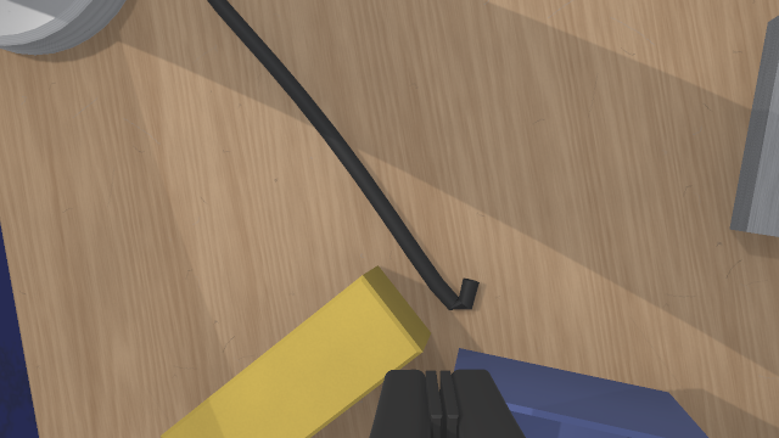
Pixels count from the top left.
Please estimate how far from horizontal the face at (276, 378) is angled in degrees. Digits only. 0
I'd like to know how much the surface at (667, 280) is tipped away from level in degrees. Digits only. 0
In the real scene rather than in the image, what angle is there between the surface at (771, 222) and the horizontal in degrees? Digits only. 0
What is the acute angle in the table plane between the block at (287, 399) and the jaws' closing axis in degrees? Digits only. 38
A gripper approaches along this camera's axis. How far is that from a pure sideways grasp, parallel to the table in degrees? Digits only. 81
